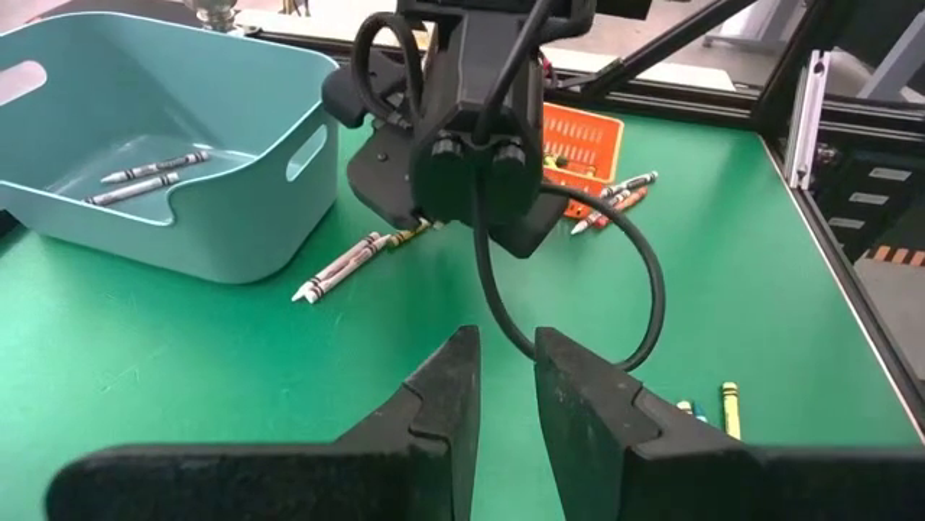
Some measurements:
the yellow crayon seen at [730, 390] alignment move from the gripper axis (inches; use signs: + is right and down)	[7, 5]
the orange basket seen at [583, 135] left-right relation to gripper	right
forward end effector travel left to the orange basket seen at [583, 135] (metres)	0.41
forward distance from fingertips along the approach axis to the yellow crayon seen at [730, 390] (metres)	0.18
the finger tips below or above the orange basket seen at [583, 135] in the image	below
